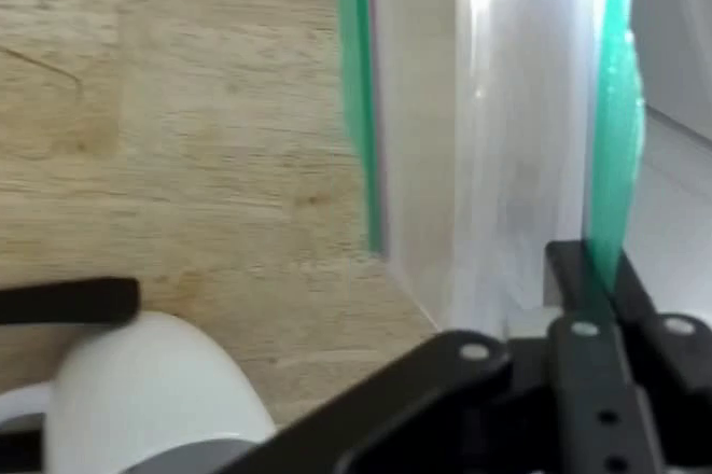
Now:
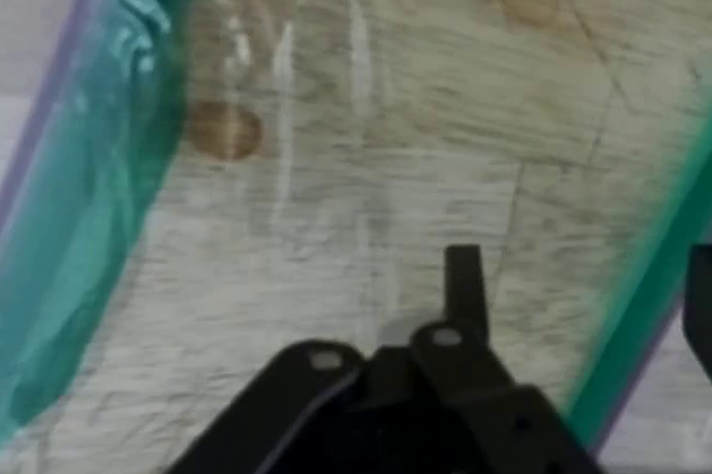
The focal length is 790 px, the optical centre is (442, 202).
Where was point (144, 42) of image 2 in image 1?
out of view
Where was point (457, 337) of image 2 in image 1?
on the gripper
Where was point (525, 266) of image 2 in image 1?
out of view
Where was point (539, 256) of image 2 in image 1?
out of view
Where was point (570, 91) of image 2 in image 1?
out of view
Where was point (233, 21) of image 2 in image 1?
out of view
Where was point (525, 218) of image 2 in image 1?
out of view
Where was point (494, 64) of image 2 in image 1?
out of view
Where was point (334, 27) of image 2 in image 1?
out of view
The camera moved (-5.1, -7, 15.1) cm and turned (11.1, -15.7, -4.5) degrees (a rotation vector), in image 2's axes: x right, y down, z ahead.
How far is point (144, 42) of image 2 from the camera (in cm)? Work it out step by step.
In image 1: out of view, so can't triangulate
Depth by eye ≈ 15.1 cm
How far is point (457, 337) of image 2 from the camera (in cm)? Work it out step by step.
In image 1: it moves with the camera, so can't triangulate
Depth by eye ≈ 12.5 cm
